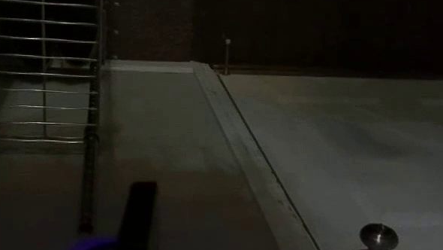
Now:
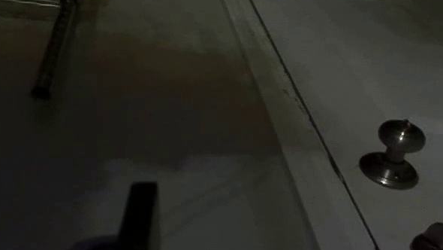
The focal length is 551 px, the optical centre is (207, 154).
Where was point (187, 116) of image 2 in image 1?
[202, 233]
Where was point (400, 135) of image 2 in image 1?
[377, 238]
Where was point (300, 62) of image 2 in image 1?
[289, 171]
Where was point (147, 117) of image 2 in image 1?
[170, 237]
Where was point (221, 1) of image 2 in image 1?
[216, 118]
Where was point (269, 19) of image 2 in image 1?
[258, 131]
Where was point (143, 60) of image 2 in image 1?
[159, 184]
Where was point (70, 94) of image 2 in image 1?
[105, 222]
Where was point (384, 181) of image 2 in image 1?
out of view
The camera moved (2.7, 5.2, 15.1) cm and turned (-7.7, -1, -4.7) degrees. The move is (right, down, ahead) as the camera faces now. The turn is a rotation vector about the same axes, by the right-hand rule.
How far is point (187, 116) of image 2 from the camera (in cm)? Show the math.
Same point in image 1: (202, 233)
Lens distortion: small
With the camera's turn undone = (202, 233) rotated by (7.7, 1, 4.7) degrees = (208, 158)
Parallax in y = 158 - 116 = 42 px
Pixels from centre = 158 - 154 = 4 px
Depth = (focal length × move down - pixels from centre × move ahead) / parallax = (551 × 5.2 - 4 × 15.1) / 42 = (2865.2 - 60.4) / 42 = 2804.8 / 42 = 66.8 cm
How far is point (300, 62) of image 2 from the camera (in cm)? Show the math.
Same point in image 1: (289, 171)
Lens distortion: small
With the camera's turn undone = (289, 171) rotated by (7.7, 1, 4.7) degrees = (301, 104)
Parallax in y = 104 - 62 = 42 px
Pixels from centre = 104 - 154 = -50 px
Depth = (focal length × move down - pixels from centre × move ahead) / parallax = (551 × 5.2 - (-50) × 15.1) / 42 = (2865.2 - (-755)) / 42 = 3620.2 / 42 = 86.2 cm
